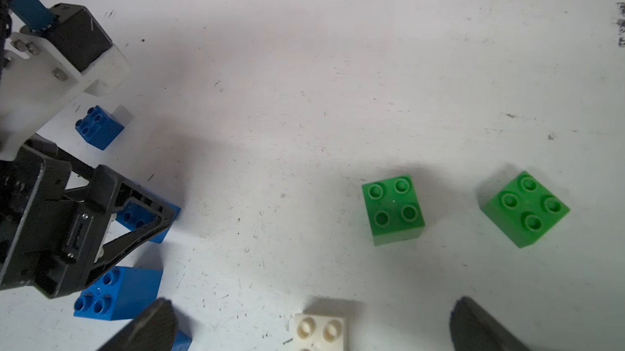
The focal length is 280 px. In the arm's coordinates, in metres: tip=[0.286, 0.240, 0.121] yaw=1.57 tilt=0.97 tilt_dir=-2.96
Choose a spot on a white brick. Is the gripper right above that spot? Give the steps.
White brick: at (319, 347)
Going straight down, the gripper lands at: (354, 311)
Offset right in the picture: about -0.019 m
Offset up in the picture: about -0.017 m
Picture right, in the arm's axes = (cos(yaw), sin(yaw)) = (cos(1.57), sin(1.57)) = (0.001, 1.000)
Picture up, in the arm's axes = (-sin(yaw), cos(yaw)) = (-1.000, 0.001)
Move = offset right * picture right + offset up * picture up = -0.019 * (0.001, 1.000) + (-0.017) * (-1.000, 0.001) = (0.017, -0.019) m
Target = tip + move = (0.286, 0.240) + (0.017, -0.019) = (0.303, 0.221) m
Length of the move = sqrt(0.017^2 + (-0.019)^2) = 0.025 m
Lined up (within 0.02 m)? 0.025 >= 0.02, so no
